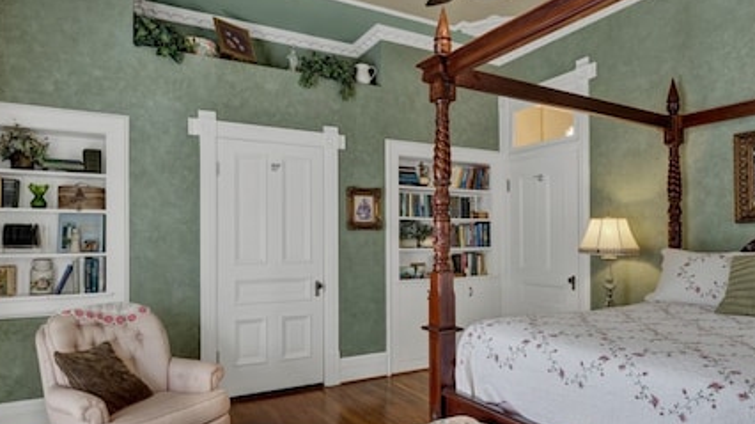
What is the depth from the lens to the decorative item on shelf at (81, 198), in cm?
350.0
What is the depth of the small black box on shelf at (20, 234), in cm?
330.3
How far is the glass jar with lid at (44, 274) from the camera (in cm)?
338.3
